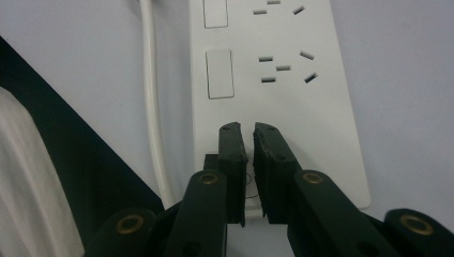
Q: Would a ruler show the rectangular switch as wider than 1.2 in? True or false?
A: False.
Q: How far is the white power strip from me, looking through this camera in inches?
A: About 5.1 in.
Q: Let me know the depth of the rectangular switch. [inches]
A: About 5.1 in.
